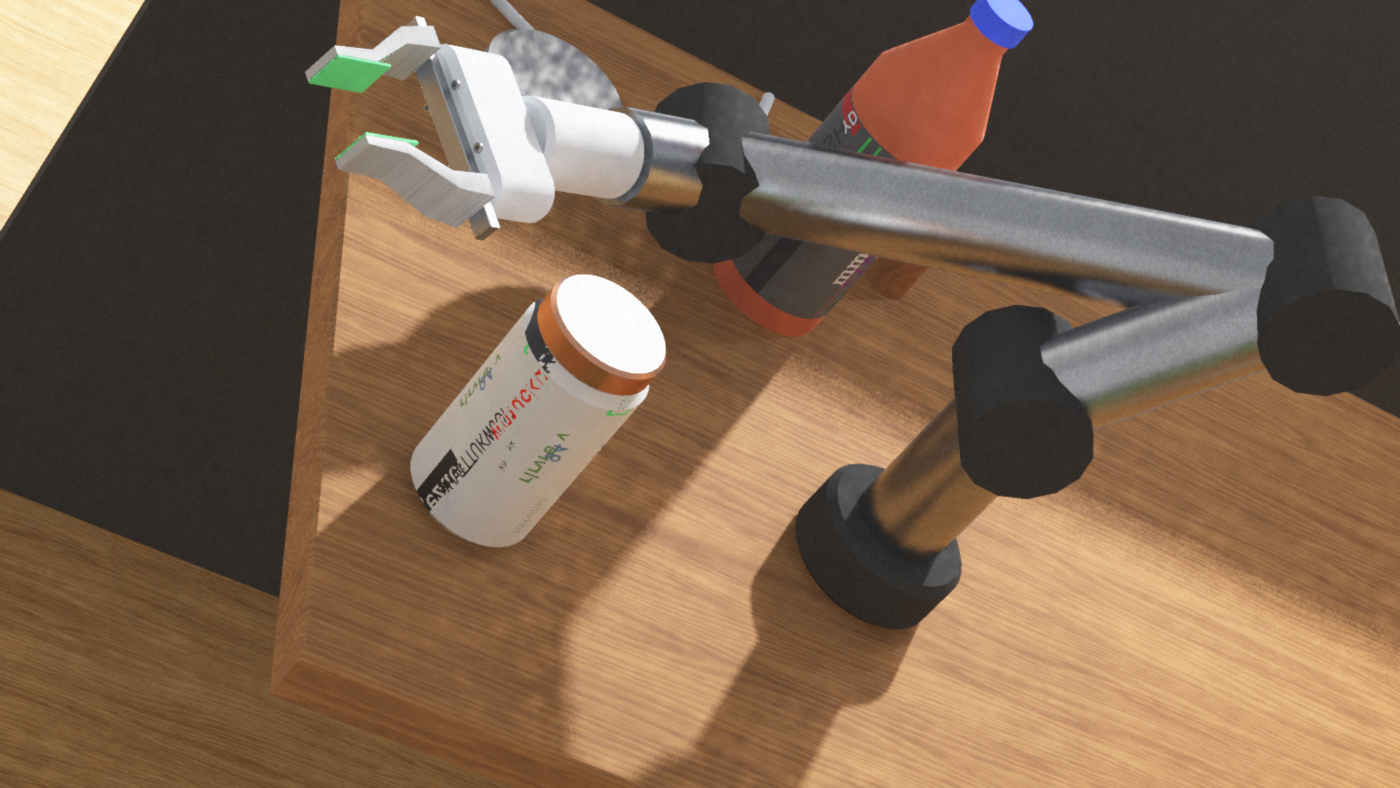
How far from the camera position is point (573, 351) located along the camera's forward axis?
1.178 m

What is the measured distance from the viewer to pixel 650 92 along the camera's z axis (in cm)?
159.2

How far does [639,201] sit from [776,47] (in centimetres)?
65.7

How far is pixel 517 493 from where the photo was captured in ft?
4.015

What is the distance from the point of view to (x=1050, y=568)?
150.9cm

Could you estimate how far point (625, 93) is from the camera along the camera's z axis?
157.6cm

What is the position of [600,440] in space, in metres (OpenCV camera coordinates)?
(-0.043, 0.020, 1.213)

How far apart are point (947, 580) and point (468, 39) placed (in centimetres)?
40.2

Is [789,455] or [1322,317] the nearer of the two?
[1322,317]

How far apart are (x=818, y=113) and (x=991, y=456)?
2.506 feet

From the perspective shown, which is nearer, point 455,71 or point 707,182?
point 455,71

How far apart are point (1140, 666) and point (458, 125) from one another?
493 millimetres

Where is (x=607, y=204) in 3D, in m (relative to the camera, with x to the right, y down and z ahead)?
(-0.045, -0.093, 1.366)

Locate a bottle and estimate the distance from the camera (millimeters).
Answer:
(890, 120), 1420 millimeters

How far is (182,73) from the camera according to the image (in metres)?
1.993

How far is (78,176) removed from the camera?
205.4cm

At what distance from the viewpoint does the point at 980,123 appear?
1.430 meters
